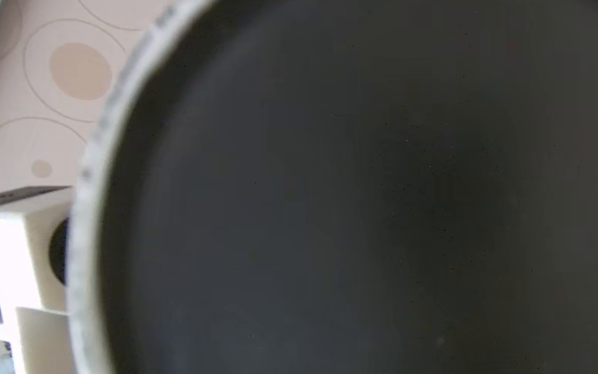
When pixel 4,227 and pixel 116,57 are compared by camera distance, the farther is pixel 116,57.
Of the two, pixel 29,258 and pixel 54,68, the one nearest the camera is pixel 29,258.
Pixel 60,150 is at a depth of 69.6 centimetres.
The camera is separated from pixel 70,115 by 70.0 centimetres.
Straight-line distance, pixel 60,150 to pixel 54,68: 8.3 centimetres.
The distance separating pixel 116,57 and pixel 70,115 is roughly 8.3 centimetres.
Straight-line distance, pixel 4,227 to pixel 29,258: 1.0 centimetres.
